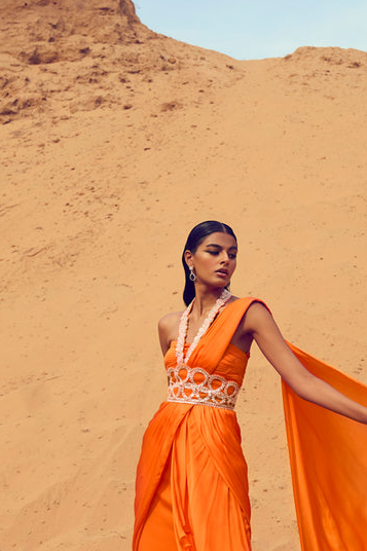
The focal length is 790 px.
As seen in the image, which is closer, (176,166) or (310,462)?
(310,462)

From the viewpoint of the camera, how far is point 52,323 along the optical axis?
7.19 meters

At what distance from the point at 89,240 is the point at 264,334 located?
5838 millimetres

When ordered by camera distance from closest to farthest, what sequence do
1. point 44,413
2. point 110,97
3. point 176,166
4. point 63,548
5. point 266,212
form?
point 63,548 → point 44,413 → point 266,212 → point 176,166 → point 110,97

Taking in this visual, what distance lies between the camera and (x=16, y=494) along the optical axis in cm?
502

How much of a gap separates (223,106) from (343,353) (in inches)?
255

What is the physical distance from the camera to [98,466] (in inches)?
202

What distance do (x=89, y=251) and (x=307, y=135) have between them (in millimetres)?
3333

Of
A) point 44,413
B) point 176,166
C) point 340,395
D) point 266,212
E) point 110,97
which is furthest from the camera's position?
point 110,97

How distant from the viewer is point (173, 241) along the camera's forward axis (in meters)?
8.08

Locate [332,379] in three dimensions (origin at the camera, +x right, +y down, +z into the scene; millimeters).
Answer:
(626, 437, 3258)

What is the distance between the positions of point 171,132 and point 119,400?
587 centimetres

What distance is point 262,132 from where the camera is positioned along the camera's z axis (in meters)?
10.4

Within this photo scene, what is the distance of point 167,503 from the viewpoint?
2.86 metres

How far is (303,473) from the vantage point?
10.3 ft

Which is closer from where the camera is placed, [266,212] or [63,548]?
[63,548]

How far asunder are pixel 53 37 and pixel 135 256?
21.6ft

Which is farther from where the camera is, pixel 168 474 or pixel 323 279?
pixel 323 279

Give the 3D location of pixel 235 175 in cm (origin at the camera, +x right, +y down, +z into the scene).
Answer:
(61, -112, 926)

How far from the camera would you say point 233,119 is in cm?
1100

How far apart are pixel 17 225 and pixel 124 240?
157 centimetres

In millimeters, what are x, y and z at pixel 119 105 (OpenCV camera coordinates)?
(-912, -2421, 11971)

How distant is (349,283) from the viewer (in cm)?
671
